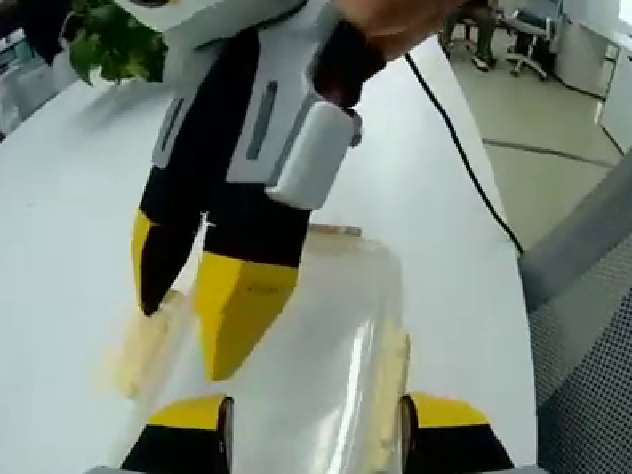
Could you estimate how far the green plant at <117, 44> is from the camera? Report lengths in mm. 452 mm
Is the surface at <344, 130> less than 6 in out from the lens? Yes
